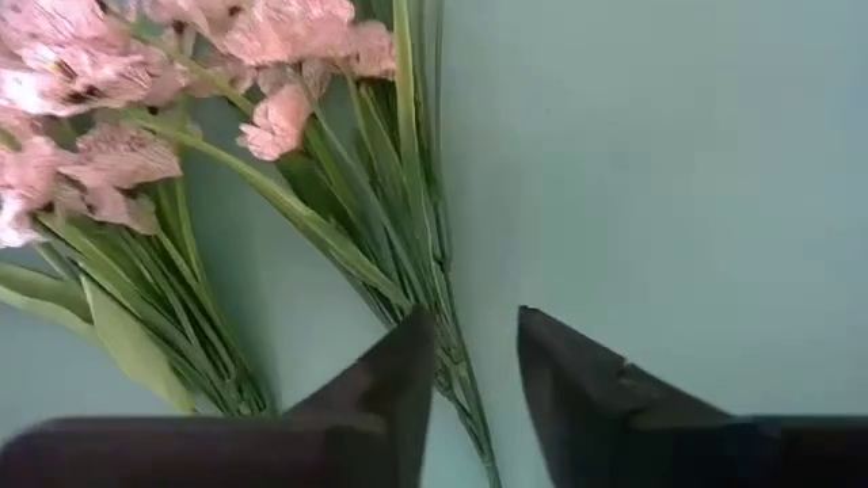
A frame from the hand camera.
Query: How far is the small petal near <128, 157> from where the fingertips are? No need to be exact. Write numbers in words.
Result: twelve centimetres
